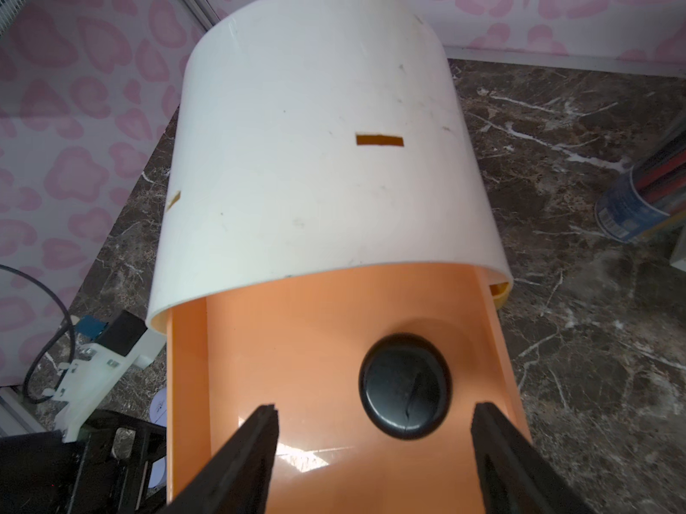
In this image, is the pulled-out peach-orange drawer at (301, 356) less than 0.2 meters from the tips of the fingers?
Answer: Yes
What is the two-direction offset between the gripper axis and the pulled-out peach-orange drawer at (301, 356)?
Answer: Left by 0.044 meters, then down by 0.043 meters
